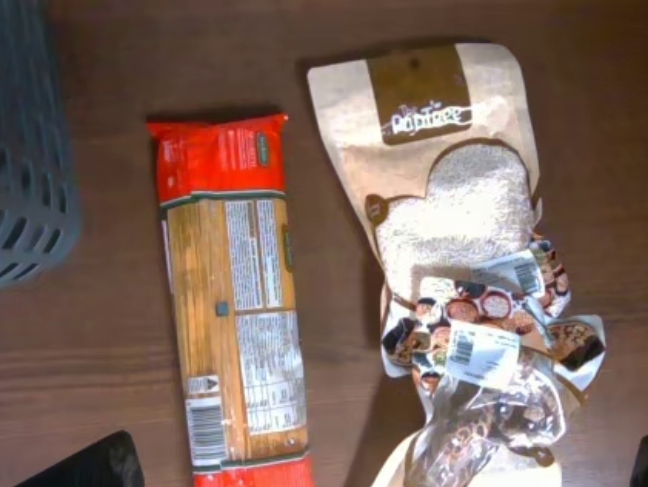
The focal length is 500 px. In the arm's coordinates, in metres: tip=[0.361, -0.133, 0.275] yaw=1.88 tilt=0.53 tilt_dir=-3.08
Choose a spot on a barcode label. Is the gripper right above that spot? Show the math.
Barcode label: at (205, 429)
Where the gripper would land: (336, 352)
Offset right in the image: about -0.087 m
Offset up in the image: about -0.048 m
Image right, in the arm's axes = (cos(yaw), sin(yaw)) = (cos(1.88), sin(1.88)) = (-0.304, 0.953)
Image up, in the arm's axes = (-sin(yaw), cos(yaw)) = (-0.953, -0.304)
Move = offset right * image right + offset up * image up = -0.087 * (-0.304, 0.953) + (-0.048) * (-0.953, -0.304) = (0.072, -0.068) m
Target = tip + move = (0.361, -0.133) + (0.072, -0.068) = (0.433, -0.201) m
Distance to move = sqrt(0.072^2 + (-0.068)^2) = 0.099 m
Lined up (within 0.02 m)? 0.099 >= 0.02, so no
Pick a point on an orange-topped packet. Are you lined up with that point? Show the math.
Orange-topped packet: at (219, 161)
Where the gripper would land: (336, 352)
Offset right in the image: about -0.083 m
Offset up in the image: about 0.131 m
Image right, in the arm's axes = (cos(yaw), sin(yaw)) = (cos(1.88), sin(1.88)) = (-0.304, 0.953)
Image up, in the arm's axes = (-sin(yaw), cos(yaw)) = (-0.953, -0.304)
Move = offset right * image right + offset up * image up = -0.083 * (-0.304, 0.953) + 0.131 * (-0.953, -0.304) = (-0.100, -0.119) m
Target = tip + move = (0.361, -0.133) + (-0.100, -0.119) = (0.261, -0.252) m
Distance to move = sqrt((-0.100)^2 + (-0.119)^2) = 0.155 m
Lined up (within 0.02 m)? 0.155 >= 0.02, so no
